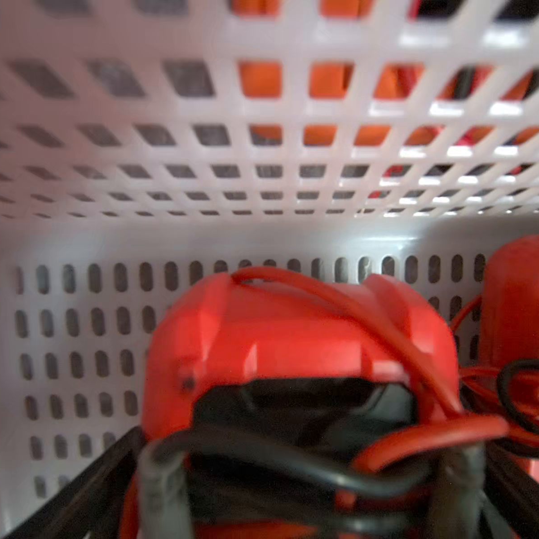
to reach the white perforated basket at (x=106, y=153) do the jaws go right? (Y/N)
N
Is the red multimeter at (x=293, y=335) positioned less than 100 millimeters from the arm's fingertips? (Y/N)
Y
